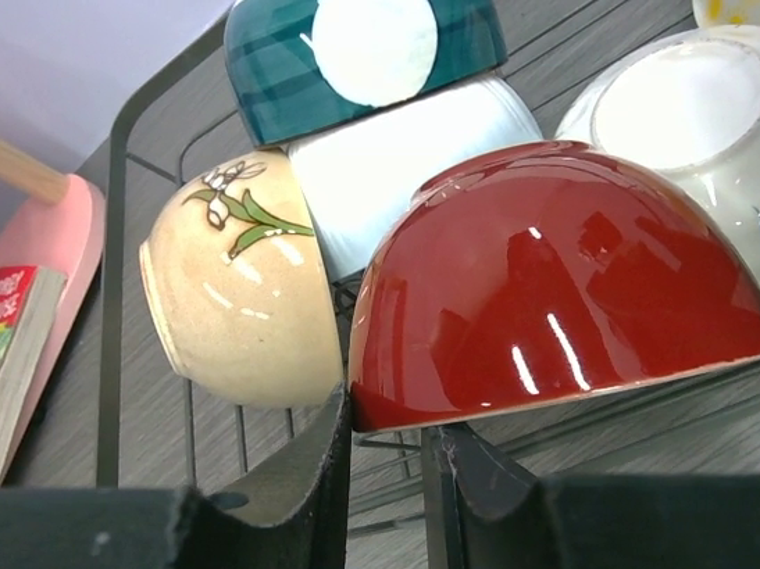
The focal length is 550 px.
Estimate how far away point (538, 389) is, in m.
0.107
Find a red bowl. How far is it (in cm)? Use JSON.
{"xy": [557, 278], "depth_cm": 11.3}
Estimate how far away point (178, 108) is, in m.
0.502
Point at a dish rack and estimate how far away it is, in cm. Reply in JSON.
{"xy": [109, 319], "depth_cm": 43.7}
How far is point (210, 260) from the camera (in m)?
0.196
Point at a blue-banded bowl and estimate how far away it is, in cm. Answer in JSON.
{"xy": [364, 49], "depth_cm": 18.4}
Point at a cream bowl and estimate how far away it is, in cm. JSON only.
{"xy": [239, 285], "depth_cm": 19.4}
